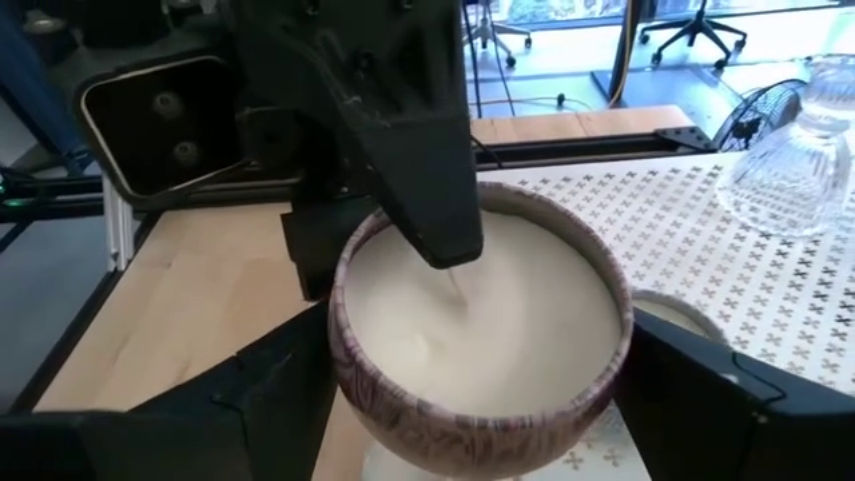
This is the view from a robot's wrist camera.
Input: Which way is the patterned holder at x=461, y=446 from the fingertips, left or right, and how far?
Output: 0.6 centimetres to the left
